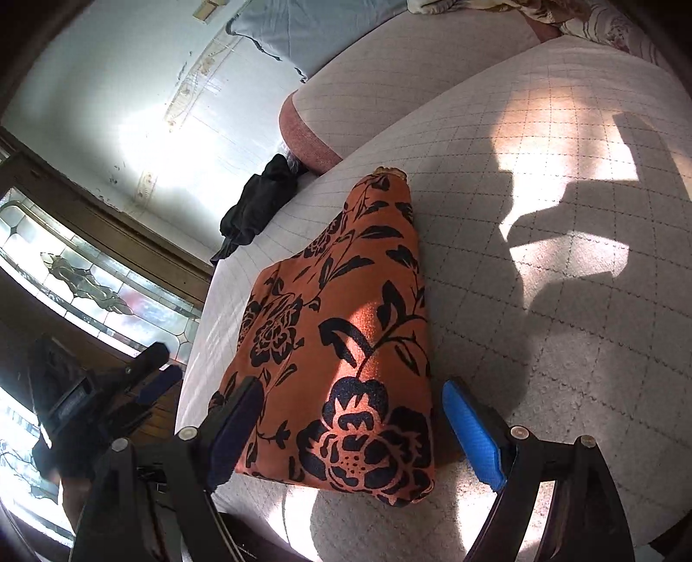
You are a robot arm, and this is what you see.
Compared with pixel x=158, y=119, is pixel x=372, y=449 closer to the camera?
(1) Yes
(2) No
Answer: (1)
camera to pixel x=368, y=154 distance pls
(1) 0.934 m
(2) 0.459 m
(3) 1.900 m
Answer: (2)
I'd like the distance from the camera to pixel x=129, y=327.
(1) 0.824 m
(2) 1.261 m
Answer: (1)
Ranking pixel x=570, y=301 and pixel x=314, y=181 by distance from the camera, which comes out farther?
(1) pixel x=314, y=181
(2) pixel x=570, y=301
Answer: (1)
